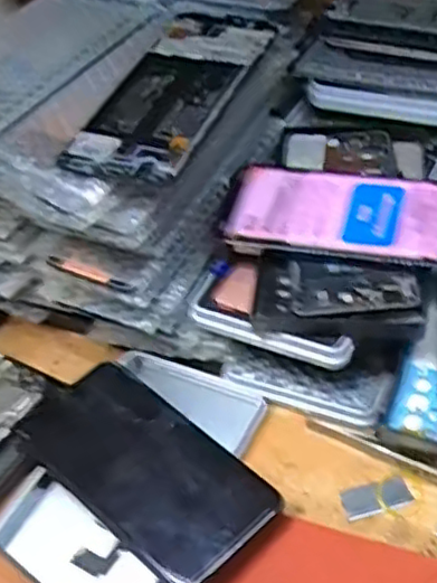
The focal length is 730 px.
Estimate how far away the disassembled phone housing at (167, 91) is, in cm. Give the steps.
Edges: (60, 164), (273, 31)
Physical span ~ 14.6 cm
Span in the image = sqrt((273 - 60)**2 + (164 - 31)**2) = 251 px
Distance = focal length * physical span / span in the image = 730 * 14.6 / 251 = 42.5 cm
